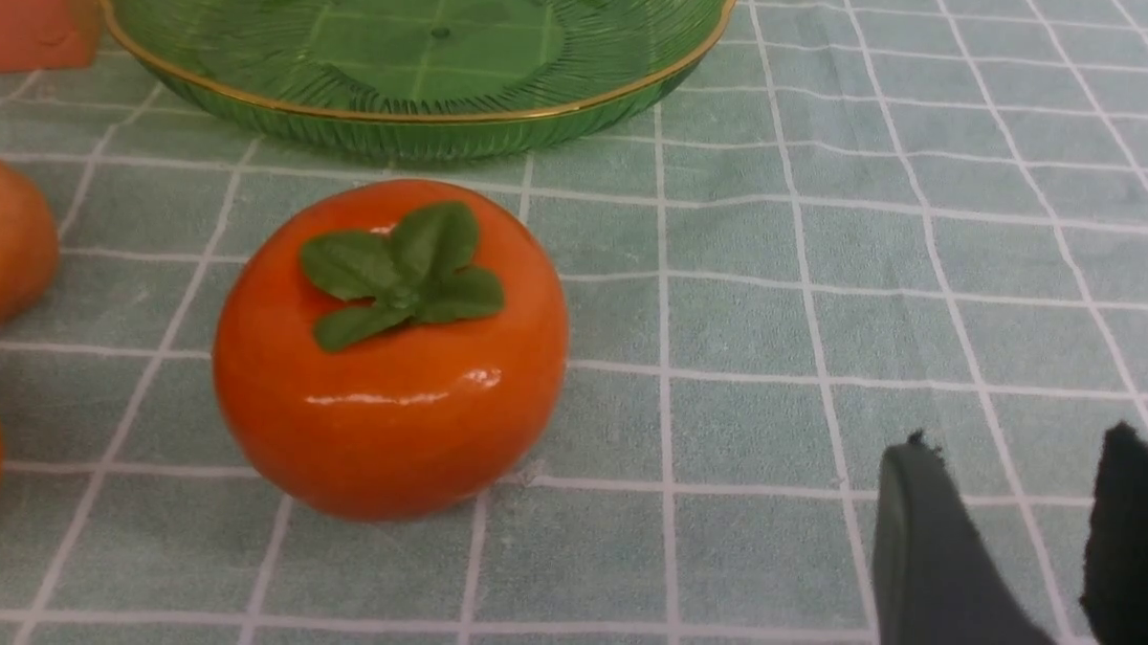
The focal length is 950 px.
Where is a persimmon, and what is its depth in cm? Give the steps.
Position in the image: (388, 362)
Edge pixels: (265, 477), (520, 223)
Apparent size = sqrt((520 - 265)**2 + (477 - 223)**2) = 360 px
Actual size ~ 8.4 cm
Distance from the camera = focal length * actual size / apparent size = 950 * 8.4 / 360 = 22.2 cm
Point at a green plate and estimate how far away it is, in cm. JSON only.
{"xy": [420, 28], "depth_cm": 40.0}
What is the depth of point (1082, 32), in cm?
44.5
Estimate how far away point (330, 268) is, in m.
0.220
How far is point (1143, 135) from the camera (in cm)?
38.8
